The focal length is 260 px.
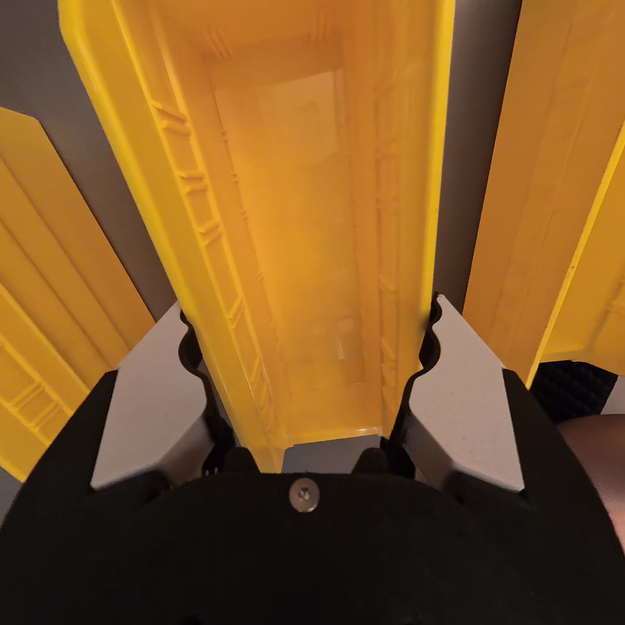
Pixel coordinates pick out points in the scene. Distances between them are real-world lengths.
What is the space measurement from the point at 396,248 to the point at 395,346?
5.6cm

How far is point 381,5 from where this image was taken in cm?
10.0

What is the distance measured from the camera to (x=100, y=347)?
182 mm

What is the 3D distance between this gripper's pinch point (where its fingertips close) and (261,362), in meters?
0.07

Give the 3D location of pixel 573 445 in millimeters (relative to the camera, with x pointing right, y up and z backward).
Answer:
(251, -128, -252)

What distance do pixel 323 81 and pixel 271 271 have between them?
0.12 meters

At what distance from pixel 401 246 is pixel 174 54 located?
5.04 inches

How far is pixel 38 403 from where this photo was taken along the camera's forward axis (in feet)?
0.71

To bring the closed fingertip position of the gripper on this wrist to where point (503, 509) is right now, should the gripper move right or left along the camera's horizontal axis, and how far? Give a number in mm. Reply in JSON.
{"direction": "right", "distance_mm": 38}

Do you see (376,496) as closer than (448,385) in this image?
Yes

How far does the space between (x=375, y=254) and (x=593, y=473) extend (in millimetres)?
296

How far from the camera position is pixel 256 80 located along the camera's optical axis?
0.15 metres

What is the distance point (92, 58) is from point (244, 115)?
0.331 feet

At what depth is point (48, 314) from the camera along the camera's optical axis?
15.1 centimetres

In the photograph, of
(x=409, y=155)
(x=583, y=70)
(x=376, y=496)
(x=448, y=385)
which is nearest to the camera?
(x=376, y=496)

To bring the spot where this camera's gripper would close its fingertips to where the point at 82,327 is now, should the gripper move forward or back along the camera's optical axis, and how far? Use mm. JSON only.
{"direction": "forward", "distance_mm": 19}

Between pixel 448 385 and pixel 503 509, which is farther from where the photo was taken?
pixel 448 385

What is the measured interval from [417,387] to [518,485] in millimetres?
29

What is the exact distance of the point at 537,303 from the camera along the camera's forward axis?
0.16 meters

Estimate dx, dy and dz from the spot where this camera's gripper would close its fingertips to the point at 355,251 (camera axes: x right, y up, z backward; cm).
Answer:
(3.4, 3.3, -5.2)

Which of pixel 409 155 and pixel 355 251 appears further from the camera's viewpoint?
pixel 355 251

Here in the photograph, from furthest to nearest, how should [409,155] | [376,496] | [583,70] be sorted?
[583,70] > [409,155] > [376,496]

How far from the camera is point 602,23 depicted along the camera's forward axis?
4.47 inches

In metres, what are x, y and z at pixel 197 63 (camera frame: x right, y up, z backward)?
(-0.058, 0.126, -0.132)

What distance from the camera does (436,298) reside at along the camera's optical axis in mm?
119

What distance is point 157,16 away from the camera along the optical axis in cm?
10.2

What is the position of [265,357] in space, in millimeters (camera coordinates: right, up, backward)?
(-35, -34, -197)
